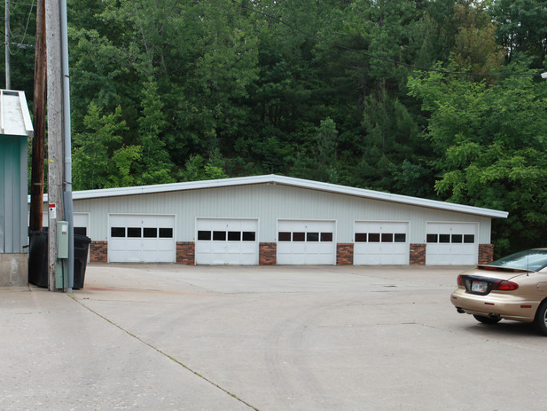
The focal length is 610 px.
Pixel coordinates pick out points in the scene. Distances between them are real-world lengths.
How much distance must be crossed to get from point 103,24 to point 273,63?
49.4 ft

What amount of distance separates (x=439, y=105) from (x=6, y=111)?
2926 cm

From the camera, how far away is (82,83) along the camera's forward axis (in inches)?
1675

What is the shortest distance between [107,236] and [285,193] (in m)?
8.09

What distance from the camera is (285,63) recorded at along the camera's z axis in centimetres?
5260

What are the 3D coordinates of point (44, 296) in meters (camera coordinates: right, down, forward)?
(-4.51, 1.80, 11.95)

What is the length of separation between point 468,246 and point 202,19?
31119 mm

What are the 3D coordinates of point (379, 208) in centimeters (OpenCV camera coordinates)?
(504, 13, 2884)

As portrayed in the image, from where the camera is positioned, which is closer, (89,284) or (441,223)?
(89,284)

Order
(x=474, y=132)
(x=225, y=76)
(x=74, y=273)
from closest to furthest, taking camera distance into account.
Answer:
(x=74, y=273) → (x=474, y=132) → (x=225, y=76)

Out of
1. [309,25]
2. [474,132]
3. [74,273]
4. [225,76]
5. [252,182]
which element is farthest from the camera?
[309,25]

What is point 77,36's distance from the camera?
41.3m

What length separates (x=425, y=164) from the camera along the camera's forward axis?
4281cm

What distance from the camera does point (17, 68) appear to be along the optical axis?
158ft

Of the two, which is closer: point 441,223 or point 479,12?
point 441,223

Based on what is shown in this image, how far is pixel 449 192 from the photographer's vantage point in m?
41.5

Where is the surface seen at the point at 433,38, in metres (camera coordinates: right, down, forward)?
(12.16, -12.70, 46.38)

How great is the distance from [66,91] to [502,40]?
146 ft

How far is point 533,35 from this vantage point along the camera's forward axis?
47.9m

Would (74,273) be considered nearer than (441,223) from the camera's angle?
Yes

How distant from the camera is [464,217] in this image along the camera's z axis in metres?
30.0

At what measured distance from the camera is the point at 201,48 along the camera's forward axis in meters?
47.2

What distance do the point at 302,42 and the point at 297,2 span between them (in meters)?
4.70
